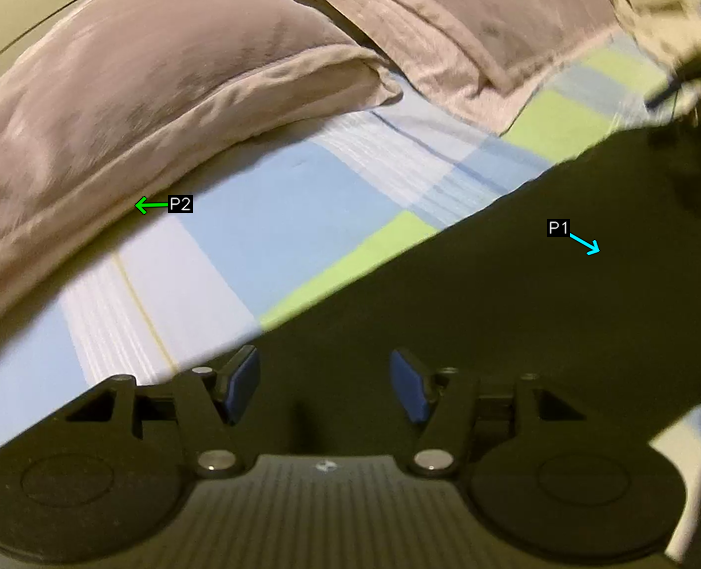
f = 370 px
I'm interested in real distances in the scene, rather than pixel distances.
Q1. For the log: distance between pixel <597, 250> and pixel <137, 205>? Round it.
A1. 42 centimeters.

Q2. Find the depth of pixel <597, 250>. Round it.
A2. 23 centimeters.

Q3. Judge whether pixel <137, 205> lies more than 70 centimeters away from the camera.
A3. Nope.

